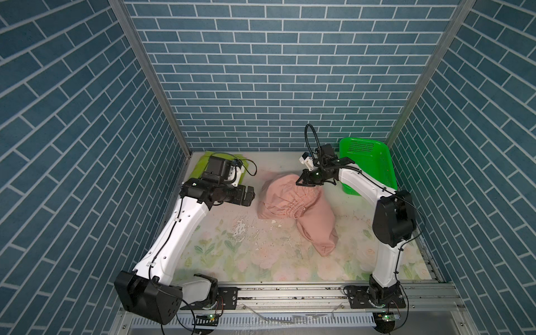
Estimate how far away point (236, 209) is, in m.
0.997
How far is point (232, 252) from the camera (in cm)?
86.3
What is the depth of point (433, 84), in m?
0.895
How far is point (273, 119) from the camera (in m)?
1.117
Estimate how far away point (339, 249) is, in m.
0.877
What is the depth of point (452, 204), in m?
0.780
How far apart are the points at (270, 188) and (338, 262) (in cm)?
41.9
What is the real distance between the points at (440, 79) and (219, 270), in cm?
118.9
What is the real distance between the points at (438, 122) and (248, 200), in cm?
84.2
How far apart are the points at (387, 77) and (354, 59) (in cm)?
19.8
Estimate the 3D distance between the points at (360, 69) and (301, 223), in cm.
73.0
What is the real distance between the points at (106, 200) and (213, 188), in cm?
43.9
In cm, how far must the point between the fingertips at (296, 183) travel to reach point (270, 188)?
12.3
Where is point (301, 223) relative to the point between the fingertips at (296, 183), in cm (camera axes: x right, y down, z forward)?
1.7, 17.6, -1.9
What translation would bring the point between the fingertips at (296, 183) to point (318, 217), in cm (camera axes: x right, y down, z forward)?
9.5, 15.0, -1.7
